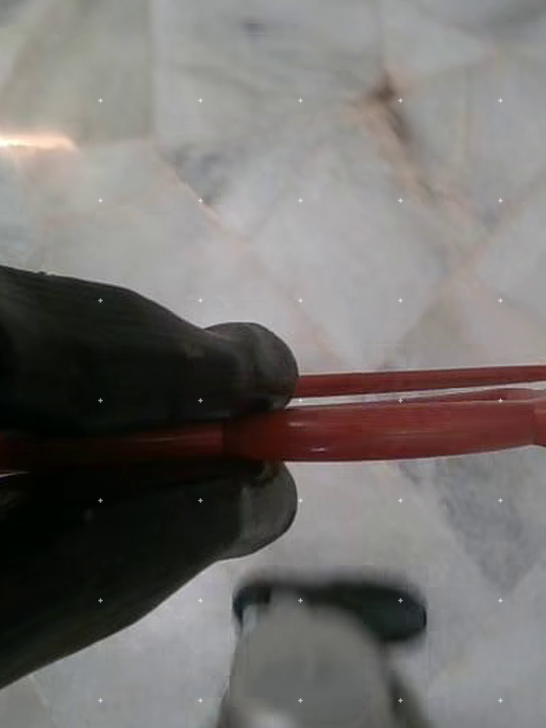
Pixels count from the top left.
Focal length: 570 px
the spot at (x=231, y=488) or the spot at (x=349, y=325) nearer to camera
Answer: Going with the spot at (x=231, y=488).
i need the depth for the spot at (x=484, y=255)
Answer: 624 mm or so.
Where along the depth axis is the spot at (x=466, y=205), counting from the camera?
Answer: Depth: 648 mm.
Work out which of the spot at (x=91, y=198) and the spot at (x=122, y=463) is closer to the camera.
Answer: It looks like the spot at (x=122, y=463) is nearer.
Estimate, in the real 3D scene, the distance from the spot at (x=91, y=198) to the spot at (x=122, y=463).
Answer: Approximately 783 mm.
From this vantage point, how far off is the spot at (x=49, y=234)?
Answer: Close to 781 mm.
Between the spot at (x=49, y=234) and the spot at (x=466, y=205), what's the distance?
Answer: Around 547 mm.
